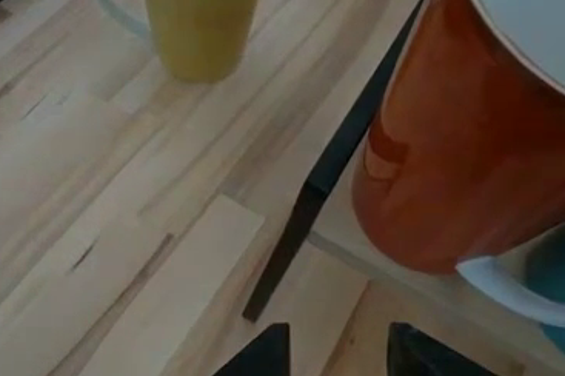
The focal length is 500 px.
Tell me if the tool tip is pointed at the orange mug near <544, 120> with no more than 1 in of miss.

no

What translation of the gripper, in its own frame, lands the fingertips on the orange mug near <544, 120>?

right: 2.0 in, up: 1.8 in and forward: 1.2 in

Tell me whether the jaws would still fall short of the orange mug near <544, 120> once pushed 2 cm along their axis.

yes

